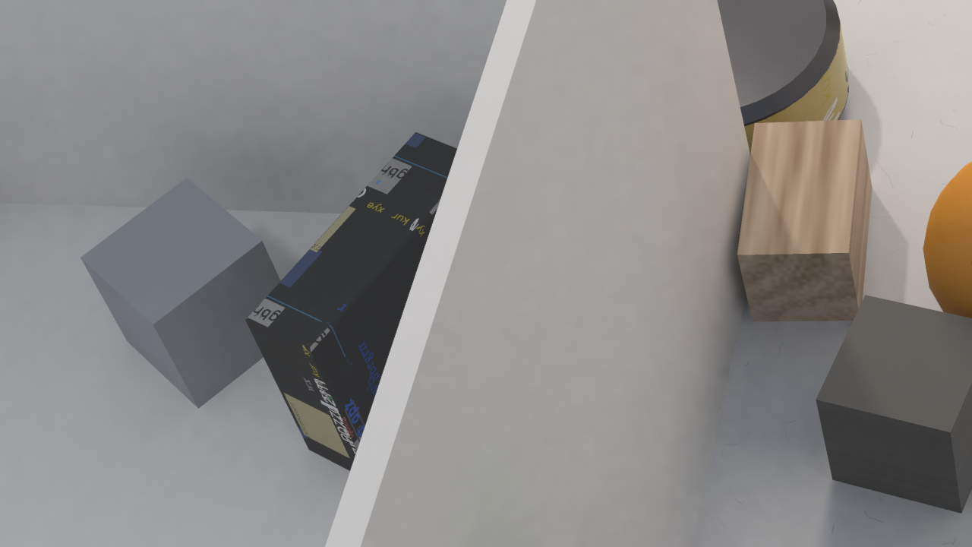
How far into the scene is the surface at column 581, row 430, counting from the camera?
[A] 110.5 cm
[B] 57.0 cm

B

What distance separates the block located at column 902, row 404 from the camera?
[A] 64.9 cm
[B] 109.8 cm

A

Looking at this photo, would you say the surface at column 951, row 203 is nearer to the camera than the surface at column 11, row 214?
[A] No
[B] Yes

B

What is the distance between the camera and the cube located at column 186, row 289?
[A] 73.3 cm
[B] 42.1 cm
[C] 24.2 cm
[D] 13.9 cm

A

